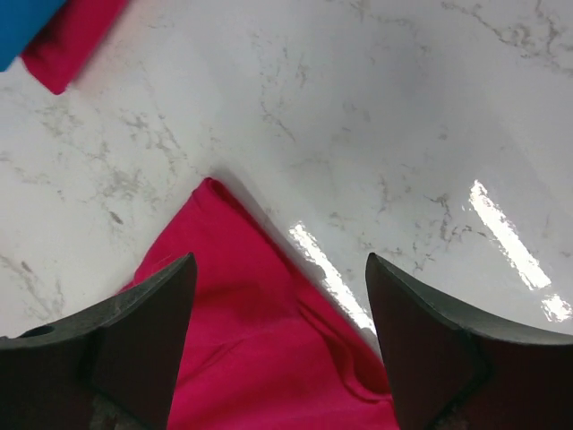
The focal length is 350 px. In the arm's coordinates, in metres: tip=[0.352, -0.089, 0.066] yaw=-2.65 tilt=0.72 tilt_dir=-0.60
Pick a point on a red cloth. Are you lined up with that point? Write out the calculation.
Red cloth: pixel (273, 360)
Where the gripper would land if lowered vertically: (317, 230)
Gap right in the image: about -0.028 m
Gap up in the image: about -0.092 m
Image right, in the arm's axes = (cos(yaw), sin(yaw)) = (cos(-2.65), sin(-2.65)) = (-0.882, -0.472)
Image up, in the arm's axes = (-sin(yaw), cos(yaw)) = (0.472, -0.882)
Move = gap right * image right + gap up * image up = -0.028 * (-0.882, -0.472) + (-0.092) * (0.472, -0.882) = (-0.019, 0.094) m
Goal = tip + move = (0.352, -0.089) + (-0.019, 0.094) = (0.333, 0.005) m
Length of the move = sqrt((-0.019)^2 + 0.094^2) = 0.096 m
Lined up (within 0.02 m)? 0.096 >= 0.02, so no
